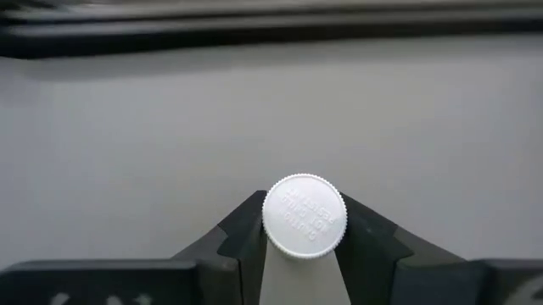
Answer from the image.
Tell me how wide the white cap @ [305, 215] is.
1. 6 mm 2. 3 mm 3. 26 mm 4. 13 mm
3. 26 mm
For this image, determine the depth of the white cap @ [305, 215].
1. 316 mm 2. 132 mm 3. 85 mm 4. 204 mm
3. 85 mm
